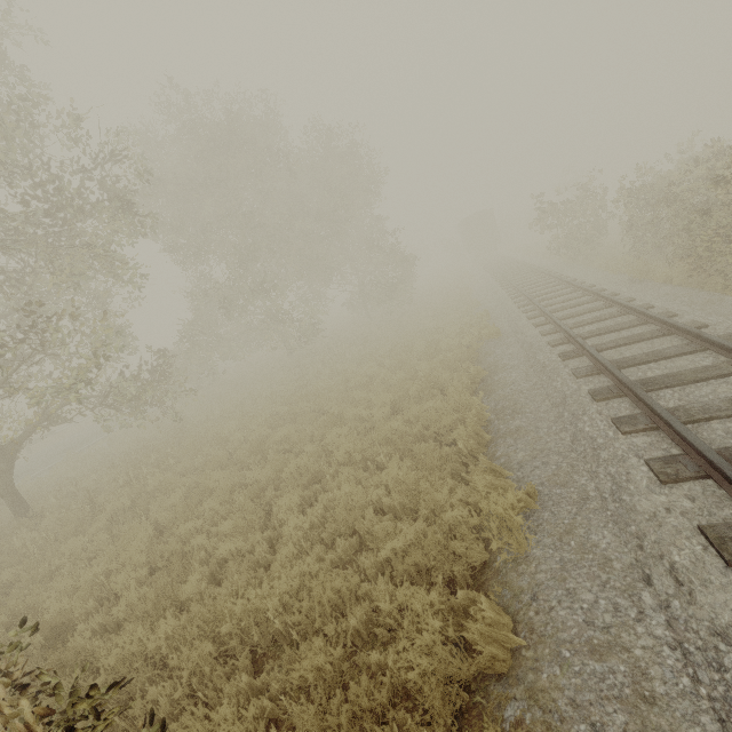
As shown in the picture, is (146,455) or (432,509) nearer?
(432,509)

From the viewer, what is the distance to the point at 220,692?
3697 mm

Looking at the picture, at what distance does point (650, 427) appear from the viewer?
4648 millimetres

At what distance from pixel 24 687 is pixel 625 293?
13.6 m

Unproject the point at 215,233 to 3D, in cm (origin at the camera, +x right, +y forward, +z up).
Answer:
(-686, 1670, 603)

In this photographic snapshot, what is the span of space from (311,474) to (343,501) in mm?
1900

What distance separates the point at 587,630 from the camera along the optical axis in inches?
115

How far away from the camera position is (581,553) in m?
3.57

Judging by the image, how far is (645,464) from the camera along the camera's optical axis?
415cm

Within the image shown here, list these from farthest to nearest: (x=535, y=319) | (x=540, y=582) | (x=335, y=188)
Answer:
(x=335, y=188)
(x=535, y=319)
(x=540, y=582)

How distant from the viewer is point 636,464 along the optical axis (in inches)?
165

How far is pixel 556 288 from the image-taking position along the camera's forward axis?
551 inches

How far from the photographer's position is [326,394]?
42.2 ft

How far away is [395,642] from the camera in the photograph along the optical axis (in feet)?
13.0

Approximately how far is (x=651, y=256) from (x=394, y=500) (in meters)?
16.3

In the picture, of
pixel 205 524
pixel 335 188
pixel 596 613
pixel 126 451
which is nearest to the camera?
pixel 596 613

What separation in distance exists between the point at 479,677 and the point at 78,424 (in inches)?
1336

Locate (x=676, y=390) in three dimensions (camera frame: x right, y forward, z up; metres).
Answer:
(4.49, 5.29, -0.36)

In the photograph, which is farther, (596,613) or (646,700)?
(596,613)

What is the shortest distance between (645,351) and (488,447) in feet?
11.5

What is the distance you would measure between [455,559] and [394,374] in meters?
7.94

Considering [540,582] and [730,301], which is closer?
[540,582]

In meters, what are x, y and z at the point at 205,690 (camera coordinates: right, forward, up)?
(-1.74, 3.95, -3.50)
